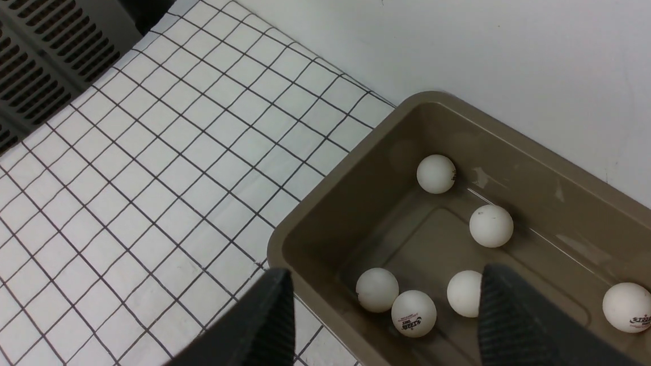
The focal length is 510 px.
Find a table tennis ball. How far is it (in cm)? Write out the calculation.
Position in the image: (413, 307)
Edge pixels: (397, 297), (430, 330)
Size in the image = sqrt((430 - 397)^2 + (330 - 297)^2) = 47 px
Actual size ≈ 3.9 cm
Distance = focal length * actual size / size in the image = 510 * 3.9 / 47 = 42.3 cm
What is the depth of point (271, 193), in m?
0.580
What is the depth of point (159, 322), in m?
0.523
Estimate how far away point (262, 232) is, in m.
0.556
